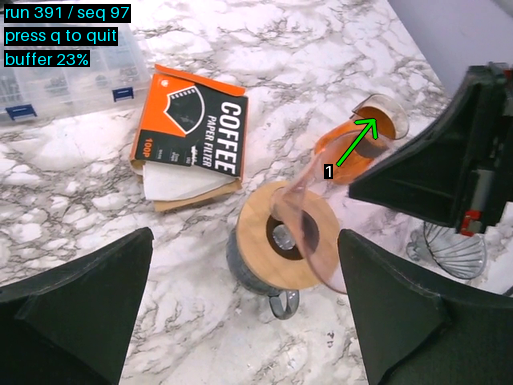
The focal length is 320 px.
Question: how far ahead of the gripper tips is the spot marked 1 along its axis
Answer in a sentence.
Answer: The gripper's remaining advance to be level with the spot marked 1 is 29.0 centimeters.

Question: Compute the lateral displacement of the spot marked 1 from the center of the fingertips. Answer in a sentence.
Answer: To line the gripper up with the spot marked 1, it needs to move 17.0 centimeters right.

